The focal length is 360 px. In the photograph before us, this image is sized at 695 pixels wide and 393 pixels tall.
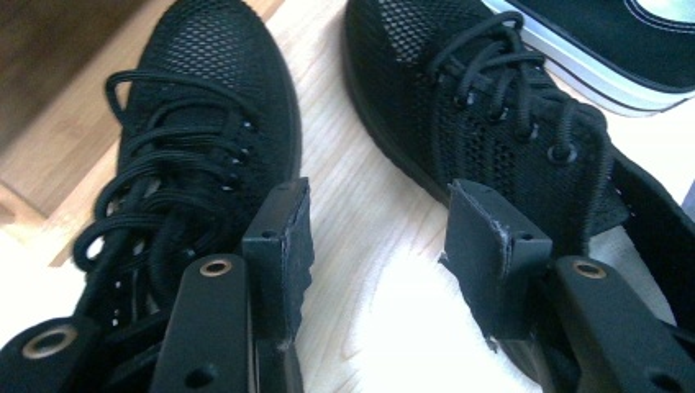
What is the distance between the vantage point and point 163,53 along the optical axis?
175 mm

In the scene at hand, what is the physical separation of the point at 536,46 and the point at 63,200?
0.325 m

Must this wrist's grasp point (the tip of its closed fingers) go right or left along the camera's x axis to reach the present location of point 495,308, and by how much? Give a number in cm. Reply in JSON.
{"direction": "right", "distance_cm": 2.3}

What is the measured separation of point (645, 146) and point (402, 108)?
0.566ft

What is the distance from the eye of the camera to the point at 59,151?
22.7 centimetres

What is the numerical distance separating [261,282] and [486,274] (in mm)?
51

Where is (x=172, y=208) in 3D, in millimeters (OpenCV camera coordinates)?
(-52, 4, 107)

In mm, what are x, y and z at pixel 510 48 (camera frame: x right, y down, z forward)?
(80, -72, 171)

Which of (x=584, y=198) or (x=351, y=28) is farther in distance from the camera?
(x=351, y=28)

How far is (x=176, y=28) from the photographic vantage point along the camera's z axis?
0.179 m

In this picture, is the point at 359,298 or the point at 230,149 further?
the point at 359,298

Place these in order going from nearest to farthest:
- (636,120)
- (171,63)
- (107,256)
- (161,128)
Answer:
1. (107,256)
2. (161,128)
3. (171,63)
4. (636,120)

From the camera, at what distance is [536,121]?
134mm

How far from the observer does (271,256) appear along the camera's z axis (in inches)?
2.99

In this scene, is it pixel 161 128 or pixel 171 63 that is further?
pixel 171 63

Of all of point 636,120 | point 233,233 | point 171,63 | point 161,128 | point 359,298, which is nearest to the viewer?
point 233,233

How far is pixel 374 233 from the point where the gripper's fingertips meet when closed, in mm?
110

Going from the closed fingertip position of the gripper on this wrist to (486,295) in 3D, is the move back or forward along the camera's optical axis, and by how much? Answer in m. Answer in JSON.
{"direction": "back", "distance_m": 0.030}

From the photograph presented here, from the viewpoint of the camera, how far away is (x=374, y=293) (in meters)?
0.212

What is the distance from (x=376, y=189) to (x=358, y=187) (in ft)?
0.038

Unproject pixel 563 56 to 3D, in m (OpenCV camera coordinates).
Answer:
(0.145, -0.093, 0.235)

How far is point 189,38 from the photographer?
0.579 ft

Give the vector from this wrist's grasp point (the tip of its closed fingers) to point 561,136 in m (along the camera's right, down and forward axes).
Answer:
(0.065, -0.028, 0.012)

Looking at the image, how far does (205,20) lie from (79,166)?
0.129 meters

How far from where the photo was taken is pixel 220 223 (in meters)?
0.115

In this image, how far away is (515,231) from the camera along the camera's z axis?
75mm

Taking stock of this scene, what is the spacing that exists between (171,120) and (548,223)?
0.518 feet
